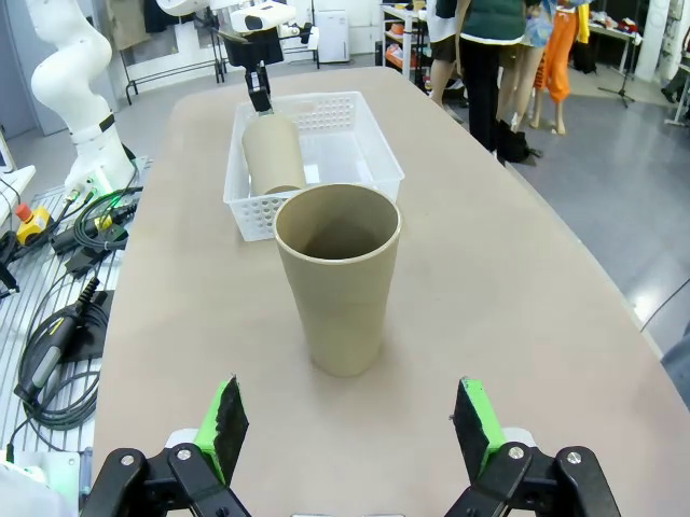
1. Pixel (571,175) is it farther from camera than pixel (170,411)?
yes
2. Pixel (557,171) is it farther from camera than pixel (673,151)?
no
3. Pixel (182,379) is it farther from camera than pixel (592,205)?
no
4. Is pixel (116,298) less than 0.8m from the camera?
yes
